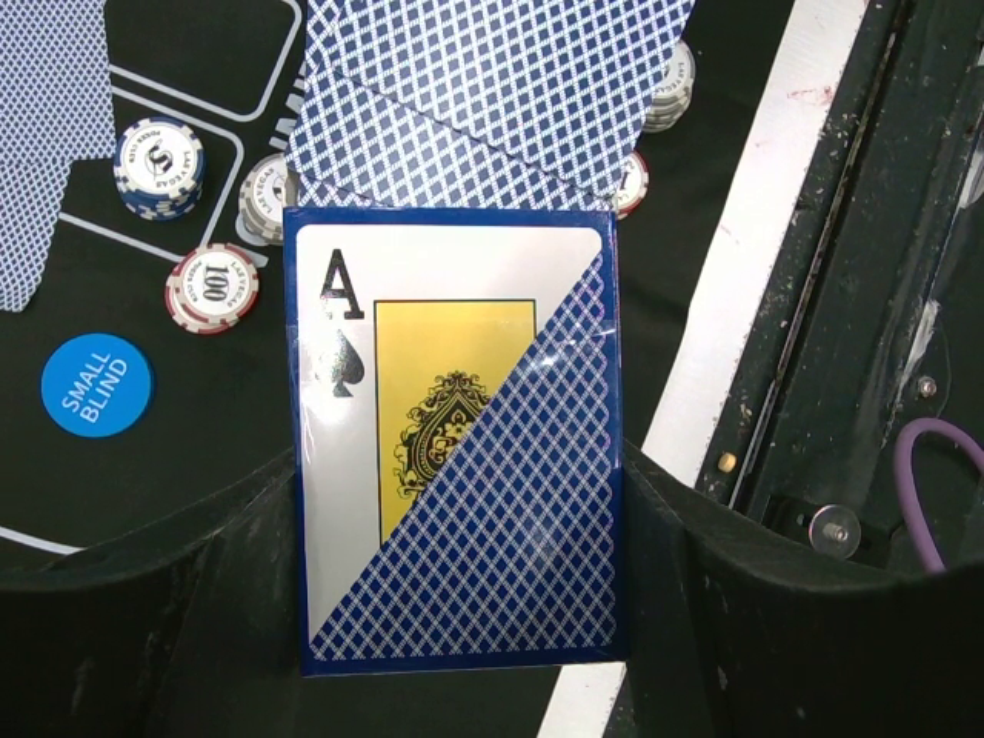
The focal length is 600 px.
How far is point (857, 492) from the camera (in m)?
0.331
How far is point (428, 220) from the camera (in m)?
0.112
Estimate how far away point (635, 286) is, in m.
0.323
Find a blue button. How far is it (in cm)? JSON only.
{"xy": [97, 383], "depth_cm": 28.9}
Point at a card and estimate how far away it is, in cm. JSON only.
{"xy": [432, 315], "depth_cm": 11.1}
